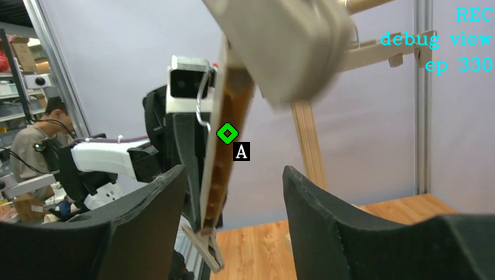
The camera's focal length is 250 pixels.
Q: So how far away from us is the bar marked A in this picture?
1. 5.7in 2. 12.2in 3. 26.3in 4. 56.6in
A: 1.
